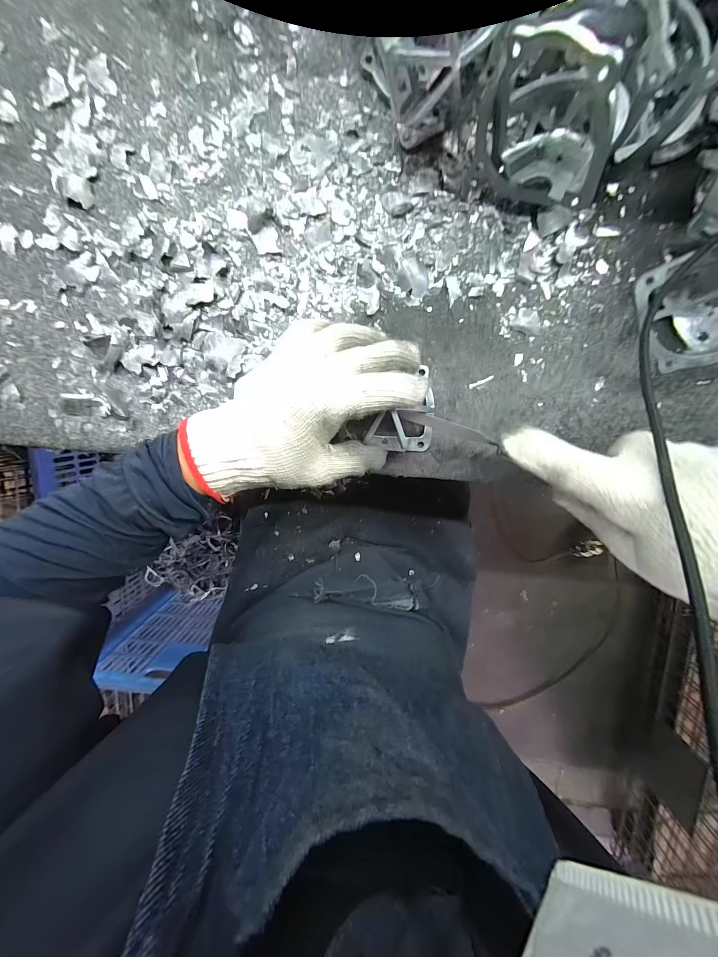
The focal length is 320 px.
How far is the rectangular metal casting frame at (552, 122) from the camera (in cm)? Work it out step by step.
Edges: (567, 11), (567, 208)
Actual span ≈ 12.5 cm
Apparent span = 208 - 11 = 197 px
Distance from the camera = focal length × actual span / apparent span = 320 × 12.5 / 197 = 20.3 cm
